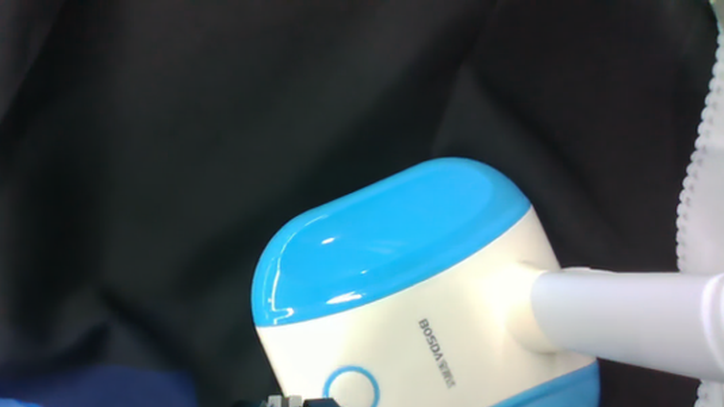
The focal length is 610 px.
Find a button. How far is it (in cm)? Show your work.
Location: (351, 387)
Edge pixels: (329, 376), (378, 400)
Size in pixels = √((378 - 329)² + (400 - 376)²) = 55 px
True size ≈ 2.5 cm
Depth = focal length × true size / size in pixels = 610 × 2.5 / 55 = 27.7 cm
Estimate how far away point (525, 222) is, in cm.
30.8
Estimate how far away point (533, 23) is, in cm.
33.7
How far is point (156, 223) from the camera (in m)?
0.303
